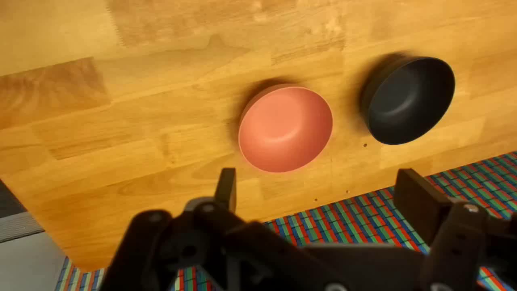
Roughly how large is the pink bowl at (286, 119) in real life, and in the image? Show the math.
Actual size ≈ 16.6 cm
Opposite edges: (240, 121), (329, 136)
Size in pixels = sqrt((329 - 240)^2 + (136 - 121)^2) = 90 px
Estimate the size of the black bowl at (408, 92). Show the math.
Actual size ≈ 17.7 cm
Opposite edges: (361, 99), (451, 101)
Size in pixels = sqrt((451 - 361)^2 + (101 - 99)^2) = 90 px
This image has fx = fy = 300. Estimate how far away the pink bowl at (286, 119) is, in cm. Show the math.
Distance = focal length * actual size / size in pixels = 300 * 16.6 / 90 = 55.3 cm
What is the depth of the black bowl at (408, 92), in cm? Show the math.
Distance = focal length * actual size / size in pixels = 300 * 17.7 / 90 = 59.0 cm
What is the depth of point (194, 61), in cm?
47.5
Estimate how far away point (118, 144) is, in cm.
52.2
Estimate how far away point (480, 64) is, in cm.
61.2
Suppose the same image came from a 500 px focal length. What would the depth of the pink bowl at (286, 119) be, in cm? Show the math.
Distance = focal length * actual size / size in pixels = 500 * 16.6 / 90 = 92.2 cm
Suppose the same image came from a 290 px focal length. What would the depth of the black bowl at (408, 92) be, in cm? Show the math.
Distance = focal length * actual size / size in pixels = 290 * 17.7 / 90 = 57.0 cm
